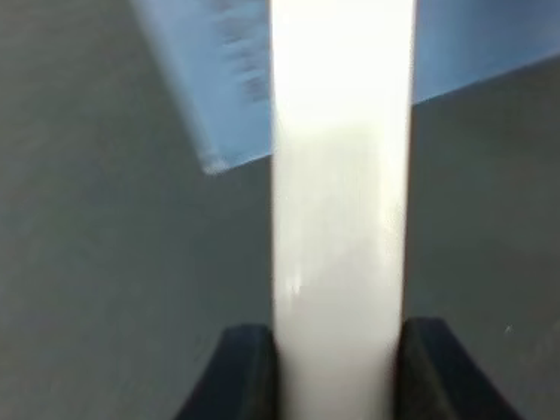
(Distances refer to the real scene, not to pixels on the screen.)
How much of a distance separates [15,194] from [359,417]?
0.169 m

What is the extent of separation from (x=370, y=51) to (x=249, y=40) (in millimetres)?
120

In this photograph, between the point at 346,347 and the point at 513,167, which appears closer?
the point at 346,347

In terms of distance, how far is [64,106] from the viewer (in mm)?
236

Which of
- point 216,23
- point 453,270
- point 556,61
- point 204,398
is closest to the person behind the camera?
point 204,398

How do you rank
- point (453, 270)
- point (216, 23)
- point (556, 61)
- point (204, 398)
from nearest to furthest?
1. point (204, 398)
2. point (216, 23)
3. point (556, 61)
4. point (453, 270)

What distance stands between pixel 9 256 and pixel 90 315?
0.096 feet

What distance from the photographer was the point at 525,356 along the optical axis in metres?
0.284

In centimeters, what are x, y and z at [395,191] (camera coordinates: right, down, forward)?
(1.3, -0.2, 9.9)

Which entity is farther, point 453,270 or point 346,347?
point 453,270

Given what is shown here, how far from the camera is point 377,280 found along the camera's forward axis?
0.335ft

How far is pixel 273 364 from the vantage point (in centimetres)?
10.7

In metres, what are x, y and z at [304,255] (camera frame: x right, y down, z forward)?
(0.003, 0.005, 0.102)

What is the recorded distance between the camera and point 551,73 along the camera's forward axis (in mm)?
234

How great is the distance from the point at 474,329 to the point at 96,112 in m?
0.131

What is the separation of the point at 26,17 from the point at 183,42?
4.3cm

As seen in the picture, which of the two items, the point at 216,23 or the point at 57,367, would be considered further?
the point at 57,367

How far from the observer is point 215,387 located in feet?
0.311

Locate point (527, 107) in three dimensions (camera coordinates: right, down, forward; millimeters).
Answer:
(66, -27, 239)

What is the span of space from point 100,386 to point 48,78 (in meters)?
0.103

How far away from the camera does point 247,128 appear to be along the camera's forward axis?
22.3 cm

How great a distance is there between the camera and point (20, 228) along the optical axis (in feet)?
0.834

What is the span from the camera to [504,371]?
287 millimetres
